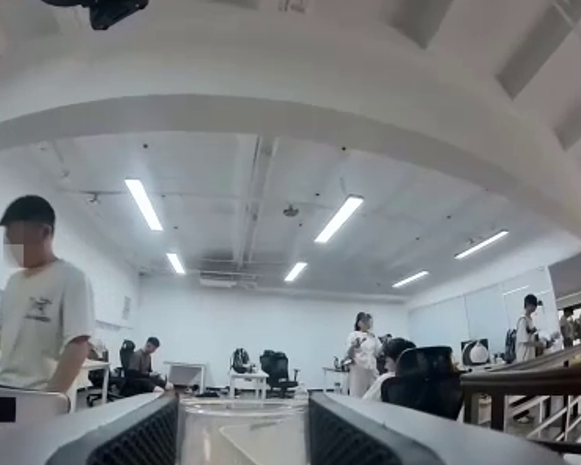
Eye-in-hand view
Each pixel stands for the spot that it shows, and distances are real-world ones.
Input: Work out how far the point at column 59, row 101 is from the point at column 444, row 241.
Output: 695.2 cm
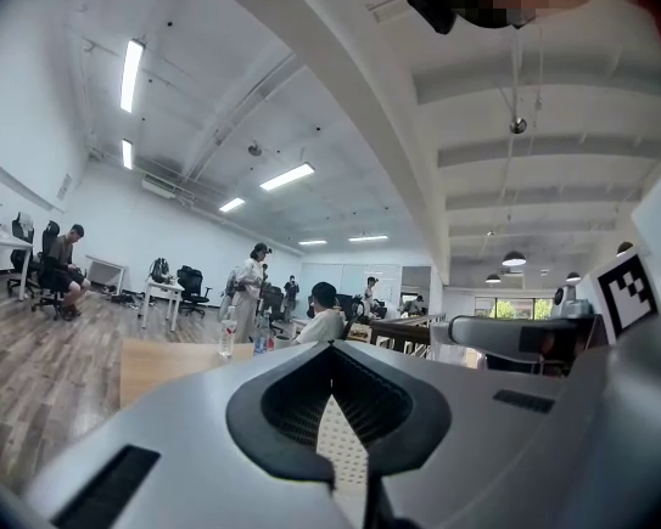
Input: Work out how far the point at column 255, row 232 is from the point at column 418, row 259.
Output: 532.0 cm
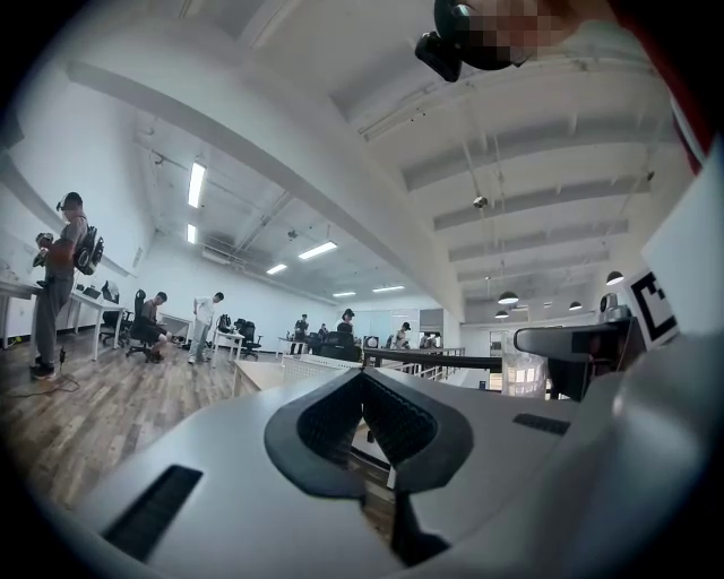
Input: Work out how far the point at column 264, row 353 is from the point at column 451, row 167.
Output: 747.0 cm
